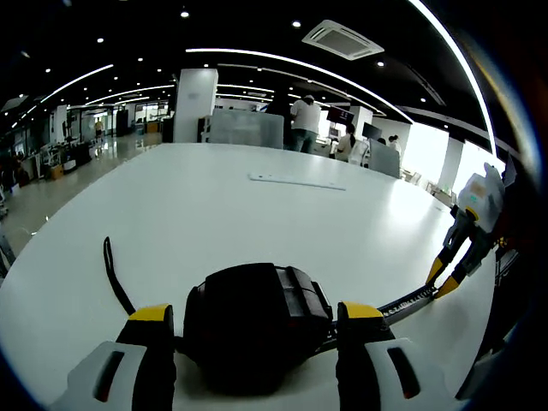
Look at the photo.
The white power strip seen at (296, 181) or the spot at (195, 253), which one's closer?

The spot at (195, 253).

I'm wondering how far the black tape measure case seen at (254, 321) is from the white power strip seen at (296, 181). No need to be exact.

43 cm.

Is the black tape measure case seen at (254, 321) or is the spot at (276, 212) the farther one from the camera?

The spot at (276, 212).

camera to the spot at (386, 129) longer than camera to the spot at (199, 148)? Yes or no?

Yes.

